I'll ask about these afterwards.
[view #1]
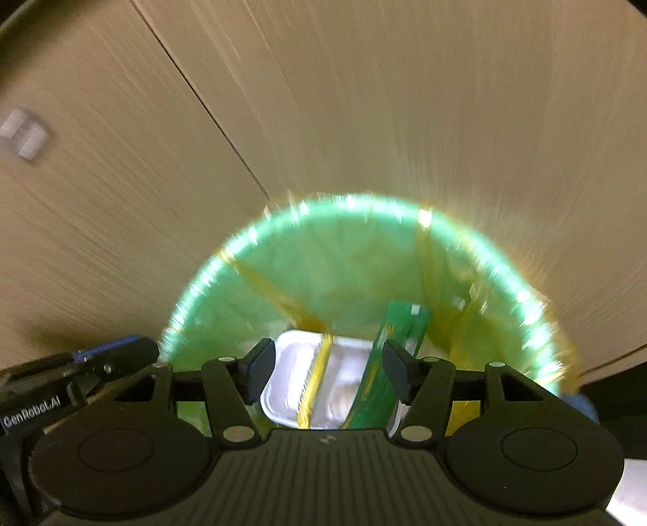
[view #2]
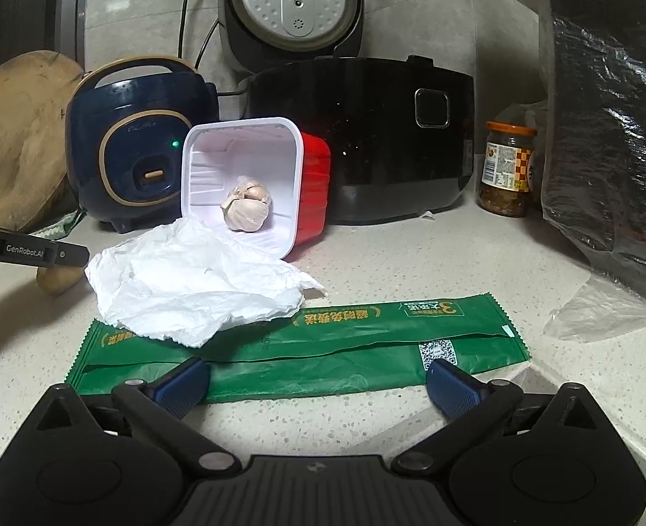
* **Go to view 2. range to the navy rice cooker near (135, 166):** 32 centimeters
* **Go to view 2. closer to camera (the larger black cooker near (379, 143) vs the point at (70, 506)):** the point at (70, 506)
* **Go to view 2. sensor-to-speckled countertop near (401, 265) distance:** 27 centimeters
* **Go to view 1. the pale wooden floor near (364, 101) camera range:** 16 centimeters
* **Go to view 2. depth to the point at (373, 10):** 56 centimeters
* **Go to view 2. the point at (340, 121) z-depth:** 30 centimeters
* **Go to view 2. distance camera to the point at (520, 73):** 40 centimeters
